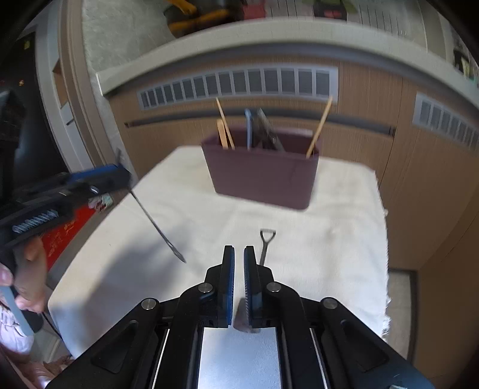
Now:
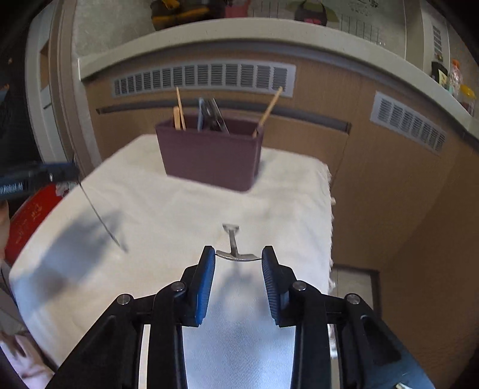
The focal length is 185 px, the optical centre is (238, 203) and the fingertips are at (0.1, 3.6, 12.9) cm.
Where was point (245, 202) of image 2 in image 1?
[306, 222]
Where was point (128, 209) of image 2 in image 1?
[181, 236]
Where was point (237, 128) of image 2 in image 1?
[290, 144]
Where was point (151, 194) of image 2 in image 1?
[203, 217]
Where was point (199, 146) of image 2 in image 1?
[254, 166]
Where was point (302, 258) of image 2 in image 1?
[363, 279]
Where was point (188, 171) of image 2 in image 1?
[241, 190]
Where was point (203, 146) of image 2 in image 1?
[258, 167]
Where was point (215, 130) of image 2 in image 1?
[268, 148]
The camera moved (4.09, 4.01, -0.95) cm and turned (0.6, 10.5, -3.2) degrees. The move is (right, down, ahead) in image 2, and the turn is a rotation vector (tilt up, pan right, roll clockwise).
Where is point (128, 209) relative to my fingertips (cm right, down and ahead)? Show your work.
Same point in image 1: (181, 236)
Lens distortion: large, but it has little effect on this depth
Without the rotation = (181, 236) rotated by (-0.6, -10.5, 3.2) degrees = (139, 236)
Shift in y = 236 - 209 = 27 px
Pixels from centre = 236 - 203 = 33 px
Depth = (focal length * move down - pixels from centre * move ahead) / shift = (185 * 4.01 - 33 * (-0.95)) / 27 = (741.85 - (-31.35)) / 27 = 773.2 / 27 = 28.6 cm
Right of the camera: about -19.4 cm
Down from the camera: about 1.1 cm
From the fingertips = (right, down, depth) - fingertips = (-19.4, 1.1, 28.6) - (0.1, 3.6, 12.9) = (-19.5, -2.5, 15.7) cm
Between the fingers? no
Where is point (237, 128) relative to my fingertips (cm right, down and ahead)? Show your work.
Same point in image 1: (290, 144)
Lens distortion: too large to triangulate
Estimated depth: about 32.1 cm
Right of the camera: about -0.1 cm
Down from the camera: about -13.8 cm
From the fingertips = (right, down, depth) - fingertips = (-0.1, -13.8, 32.1) - (0.1, 3.6, 12.9) = (-0.2, -17.4, 19.2) cm
Between the fingers? no
